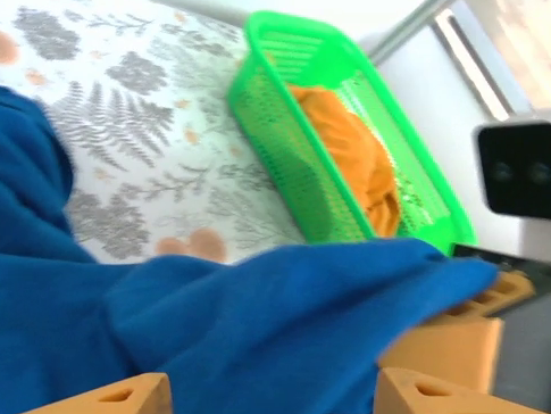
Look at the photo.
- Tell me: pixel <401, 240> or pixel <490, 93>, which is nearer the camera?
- Pixel <401, 240>.
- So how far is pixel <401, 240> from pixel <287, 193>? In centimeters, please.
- 35.9cm.
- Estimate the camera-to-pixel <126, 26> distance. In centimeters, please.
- 49.8cm.
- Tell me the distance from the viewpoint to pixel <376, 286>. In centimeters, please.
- 14.7cm.
